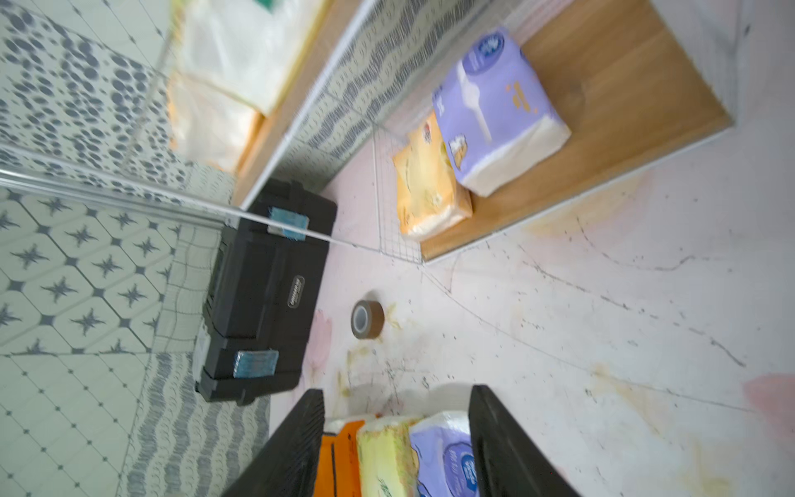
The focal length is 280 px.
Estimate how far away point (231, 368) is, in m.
0.51
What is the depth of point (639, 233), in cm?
22.3
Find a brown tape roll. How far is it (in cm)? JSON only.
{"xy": [368, 311], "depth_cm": 42.7}
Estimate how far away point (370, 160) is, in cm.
55.7
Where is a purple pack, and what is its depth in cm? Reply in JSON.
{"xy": [503, 128], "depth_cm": 25.4}
